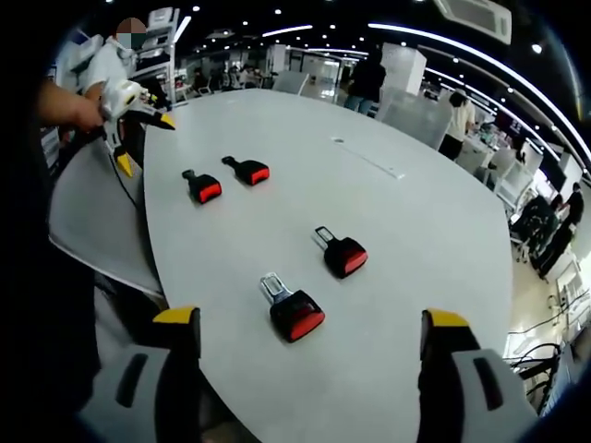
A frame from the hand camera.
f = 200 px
which farther the point at (375, 246) or the point at (241, 149):
point at (241, 149)
foreground pick, the point at (295, 68) vs the point at (380, 336):
point at (380, 336)
nearer the camera, the point at (417, 177) or the point at (348, 346):
point at (348, 346)
Distance (the point at (241, 149), the point at (348, 346)) (cm):
52.8
the point at (200, 112) depth value (cm):
84.2
estimated 3D distance, the point at (380, 336) to the point at (417, 177) (cm):
49.9
